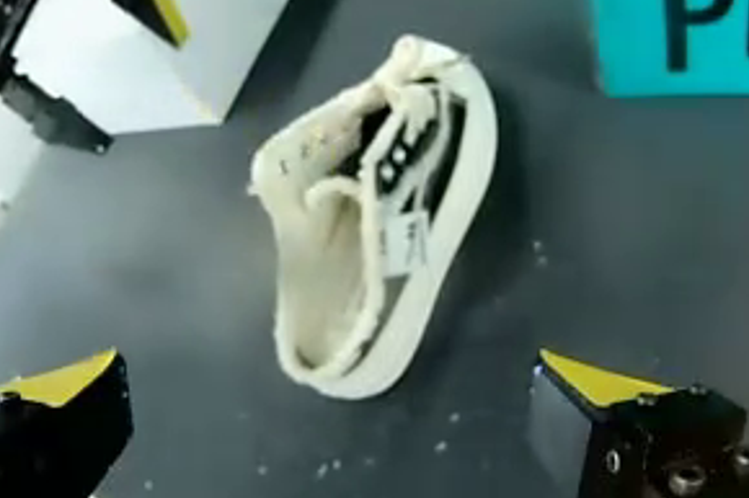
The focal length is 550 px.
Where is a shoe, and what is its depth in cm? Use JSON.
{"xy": [368, 187], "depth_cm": 28.8}
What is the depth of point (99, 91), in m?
0.586
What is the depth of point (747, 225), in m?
0.256
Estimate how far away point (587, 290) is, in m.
0.290
